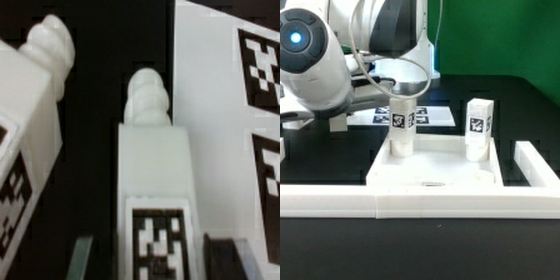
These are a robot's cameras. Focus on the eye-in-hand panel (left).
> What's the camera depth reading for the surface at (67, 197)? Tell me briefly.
The depth is 0.114 meters.
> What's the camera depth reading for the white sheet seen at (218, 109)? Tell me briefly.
The depth is 0.148 meters.
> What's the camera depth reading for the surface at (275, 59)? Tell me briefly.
The depth is 0.175 meters.
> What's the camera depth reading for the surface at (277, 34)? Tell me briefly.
The depth is 0.188 meters.
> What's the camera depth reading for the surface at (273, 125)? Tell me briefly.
The depth is 0.149 meters.
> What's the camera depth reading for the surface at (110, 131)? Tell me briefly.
The depth is 0.131 meters.
